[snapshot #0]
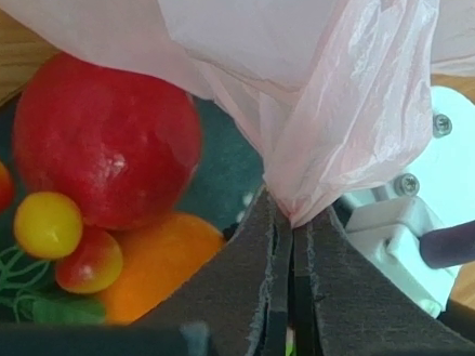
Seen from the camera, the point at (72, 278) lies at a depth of 27.1 centimetres.
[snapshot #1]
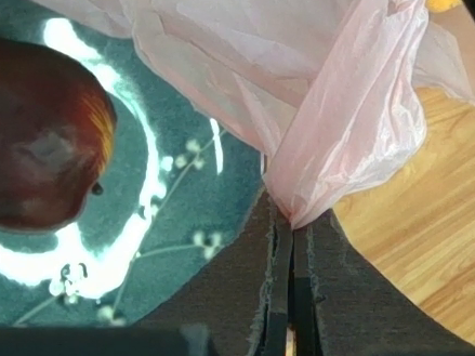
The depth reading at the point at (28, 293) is 34.5 centimetres.
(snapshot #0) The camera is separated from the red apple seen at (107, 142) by 27.1 centimetres.
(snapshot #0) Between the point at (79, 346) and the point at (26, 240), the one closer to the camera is the point at (79, 346).
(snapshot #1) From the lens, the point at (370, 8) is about 11.5 centimetres away.
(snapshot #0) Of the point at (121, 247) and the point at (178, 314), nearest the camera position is the point at (178, 314).
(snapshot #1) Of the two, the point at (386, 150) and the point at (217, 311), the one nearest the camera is the point at (217, 311).
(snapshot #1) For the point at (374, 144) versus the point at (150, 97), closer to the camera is the point at (374, 144).
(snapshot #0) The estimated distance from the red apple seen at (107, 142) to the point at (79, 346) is 24.0 centimetres.
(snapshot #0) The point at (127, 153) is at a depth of 27.3 centimetres.
